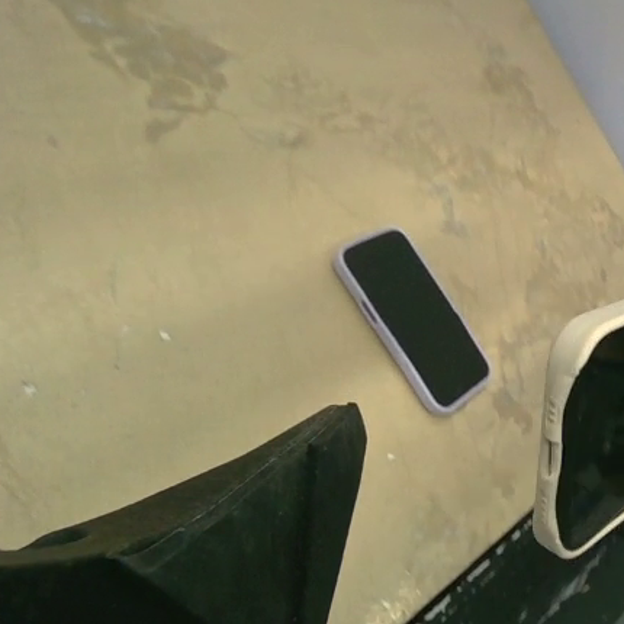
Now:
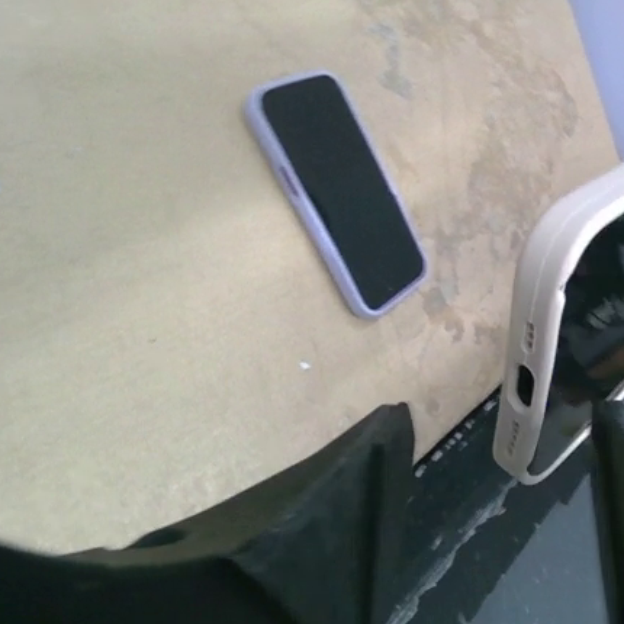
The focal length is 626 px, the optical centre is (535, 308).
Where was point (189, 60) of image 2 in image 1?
[292, 235]
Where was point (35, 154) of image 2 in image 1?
[192, 313]
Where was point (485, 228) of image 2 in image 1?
[545, 334]
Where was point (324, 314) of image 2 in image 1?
[404, 414]
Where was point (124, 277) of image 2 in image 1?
[250, 394]
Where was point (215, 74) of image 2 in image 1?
[311, 242]
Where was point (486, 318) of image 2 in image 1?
hidden
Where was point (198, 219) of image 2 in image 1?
[302, 347]
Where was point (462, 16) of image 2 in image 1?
[506, 168]
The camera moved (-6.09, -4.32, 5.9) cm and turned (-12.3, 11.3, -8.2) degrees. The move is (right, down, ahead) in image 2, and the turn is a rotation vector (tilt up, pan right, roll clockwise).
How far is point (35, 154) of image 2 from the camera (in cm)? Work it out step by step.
Match in image 1: (192, 313)
Lens distortion: too large to triangulate
Depth ≈ 26.7 cm
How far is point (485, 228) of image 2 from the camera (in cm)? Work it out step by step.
Match in image 1: (545, 334)
Lens distortion: small
Corrected for the turn = (545, 334) rotated by (12.3, -11.3, 8.2) degrees = (425, 190)
Shift in x = 425 − 485 = -60 px
Pixels from centre = 425 − 535 = -110 px
Depth = (focal length × move right − pixels from centre × move ahead) / shift = (626 × (-6.09) − (-110) × 5.9) / (-60) = (-3812.34 − (-649)) / (-60) = -3163.34 / (-60) = 52.7 cm
